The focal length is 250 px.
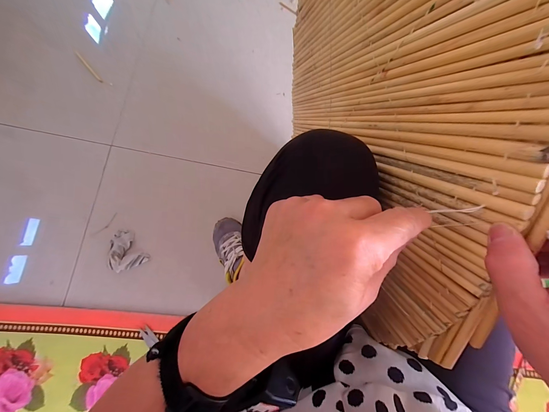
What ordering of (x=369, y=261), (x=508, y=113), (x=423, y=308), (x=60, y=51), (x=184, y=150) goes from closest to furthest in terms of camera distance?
(x=369, y=261), (x=508, y=113), (x=423, y=308), (x=184, y=150), (x=60, y=51)

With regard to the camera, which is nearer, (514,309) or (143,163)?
(514,309)

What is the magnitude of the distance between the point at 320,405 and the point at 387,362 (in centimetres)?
9.3

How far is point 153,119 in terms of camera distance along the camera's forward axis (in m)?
0.747

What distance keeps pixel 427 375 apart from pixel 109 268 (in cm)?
71.6

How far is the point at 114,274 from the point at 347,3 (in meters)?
0.764

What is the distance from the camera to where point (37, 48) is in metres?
1.116

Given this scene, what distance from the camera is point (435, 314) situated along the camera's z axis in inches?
8.39

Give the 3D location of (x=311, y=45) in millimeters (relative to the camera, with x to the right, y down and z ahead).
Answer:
(66, -284, 441)

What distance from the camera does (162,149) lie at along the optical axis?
728 mm

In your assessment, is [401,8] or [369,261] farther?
[401,8]

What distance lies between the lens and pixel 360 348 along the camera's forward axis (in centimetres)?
30.0

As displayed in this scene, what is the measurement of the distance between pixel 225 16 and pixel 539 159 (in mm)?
864

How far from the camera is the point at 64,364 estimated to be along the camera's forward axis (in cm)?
61.3

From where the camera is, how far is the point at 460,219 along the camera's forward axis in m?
0.182

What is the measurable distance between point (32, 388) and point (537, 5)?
3.323ft

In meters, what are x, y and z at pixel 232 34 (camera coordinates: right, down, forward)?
(-0.126, -0.511, 0.740)

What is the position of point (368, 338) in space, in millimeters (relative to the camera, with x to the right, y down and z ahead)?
(117, 165, 309)

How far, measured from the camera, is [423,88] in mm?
202

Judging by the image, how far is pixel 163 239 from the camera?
676 mm

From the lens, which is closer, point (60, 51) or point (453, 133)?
point (453, 133)

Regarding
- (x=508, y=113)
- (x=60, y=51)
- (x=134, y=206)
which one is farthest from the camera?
(x=60, y=51)

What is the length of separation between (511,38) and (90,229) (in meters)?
0.852
